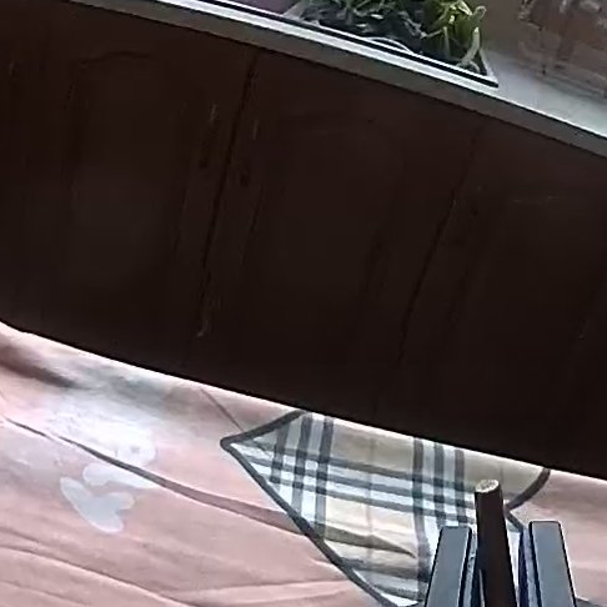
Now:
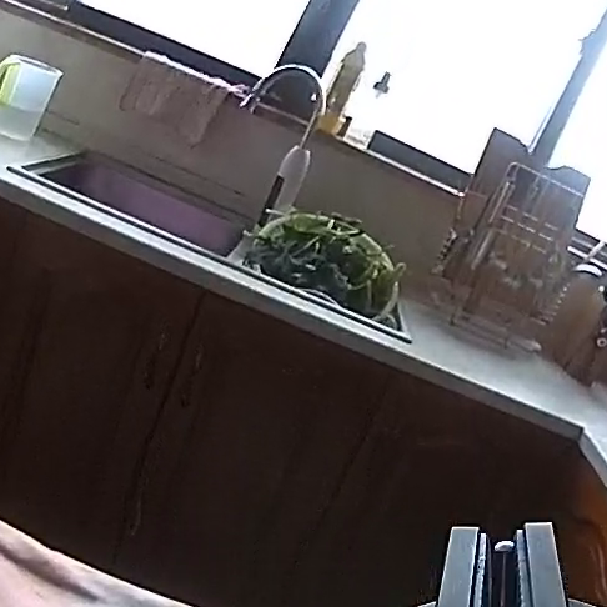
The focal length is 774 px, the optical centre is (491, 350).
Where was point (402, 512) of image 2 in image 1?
[507, 277]
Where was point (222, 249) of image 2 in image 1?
[277, 8]
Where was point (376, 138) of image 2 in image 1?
out of view
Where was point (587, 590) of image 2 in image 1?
out of view
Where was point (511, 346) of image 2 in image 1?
out of view
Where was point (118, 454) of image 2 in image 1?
[175, 246]
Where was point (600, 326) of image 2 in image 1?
out of view
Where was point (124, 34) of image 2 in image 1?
out of view
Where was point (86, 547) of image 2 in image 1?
[153, 357]
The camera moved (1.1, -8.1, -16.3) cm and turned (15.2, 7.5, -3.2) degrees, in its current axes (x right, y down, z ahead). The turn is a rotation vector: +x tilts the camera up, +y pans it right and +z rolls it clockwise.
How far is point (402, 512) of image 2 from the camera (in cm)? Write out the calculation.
Match in image 1: (507, 277)
Lens distortion: small
Without the rotation = (507, 277) rotated by (-15.2, -7.5, 3.2) degrees = (403, 482)
Shift in y = 482 - 512 = -30 px
Pixels from centre = 482 - 350 = 132 px
Depth = (focal length · move down - pixels from centre · move ahead) / shift = (774 · (-8.1) - 132 · (-16.3)) / (-30) = (-6269.4 - (-2151.6)) / (-30) = -4117.8 / (-30) = 137.3 cm
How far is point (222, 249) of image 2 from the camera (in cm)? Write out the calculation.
Match in image 1: (277, 8)
Lens distortion: too large to triangulate
Estimated depth ≈ 142.9 cm
